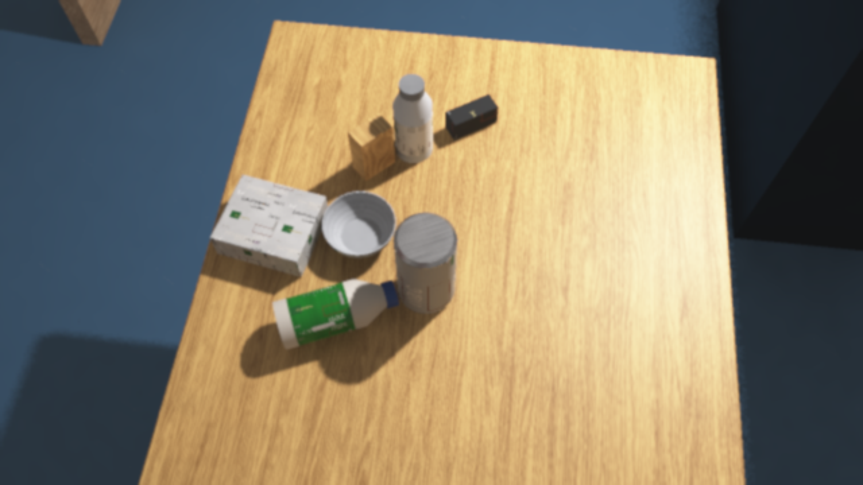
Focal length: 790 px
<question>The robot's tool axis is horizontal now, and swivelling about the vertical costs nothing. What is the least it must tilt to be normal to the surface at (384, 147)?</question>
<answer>About 0 deg</answer>
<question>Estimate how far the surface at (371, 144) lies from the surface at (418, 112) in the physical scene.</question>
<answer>About 7 cm</answer>
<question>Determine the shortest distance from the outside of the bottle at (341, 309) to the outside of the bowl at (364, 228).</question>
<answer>About 3 cm</answer>
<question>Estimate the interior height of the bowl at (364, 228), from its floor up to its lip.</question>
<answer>About 3 cm</answer>
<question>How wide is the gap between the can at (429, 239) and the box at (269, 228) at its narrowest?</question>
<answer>About 11 cm</answer>
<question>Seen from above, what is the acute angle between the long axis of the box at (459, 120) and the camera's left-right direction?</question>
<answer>About 28 deg</answer>
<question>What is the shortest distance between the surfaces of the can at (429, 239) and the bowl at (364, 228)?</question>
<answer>About 3 cm</answer>
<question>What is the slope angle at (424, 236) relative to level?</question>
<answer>About 0 deg</answer>
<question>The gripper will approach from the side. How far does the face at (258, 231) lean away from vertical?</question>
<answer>About 90 deg</answer>
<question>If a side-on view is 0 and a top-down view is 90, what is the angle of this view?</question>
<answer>About 61 deg</answer>
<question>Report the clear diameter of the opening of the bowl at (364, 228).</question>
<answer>About 8 cm</answer>
